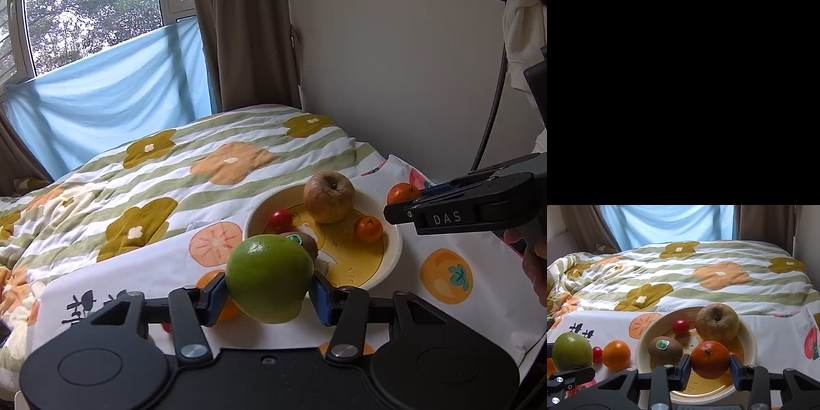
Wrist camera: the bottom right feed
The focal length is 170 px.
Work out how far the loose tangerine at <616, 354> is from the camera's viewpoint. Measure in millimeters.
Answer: Estimated at 257 millimeters.
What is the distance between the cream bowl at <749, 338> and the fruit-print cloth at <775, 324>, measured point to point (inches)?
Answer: My estimate is 3.7 inches.
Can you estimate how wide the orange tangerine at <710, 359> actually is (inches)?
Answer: Somewhere near 1.2 inches.
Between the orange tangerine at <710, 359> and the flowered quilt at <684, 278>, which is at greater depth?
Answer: It would be the flowered quilt.
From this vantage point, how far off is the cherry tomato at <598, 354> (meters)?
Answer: Estimated at 0.282 meters.
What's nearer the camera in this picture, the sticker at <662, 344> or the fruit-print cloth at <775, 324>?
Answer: the sticker
